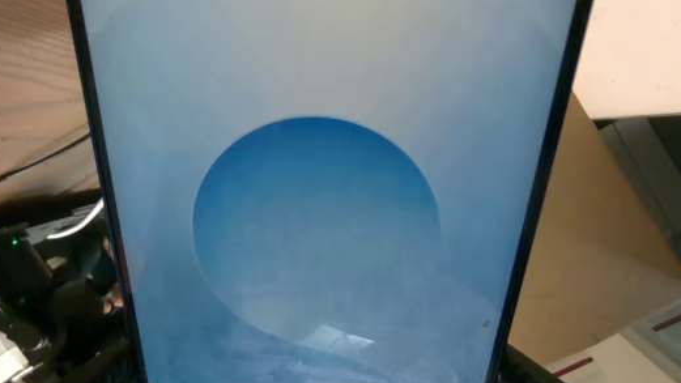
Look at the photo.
Query: does the phone at (x=328, y=110) fall within 9 centimetres of gripper tips
True or false?
Result: true
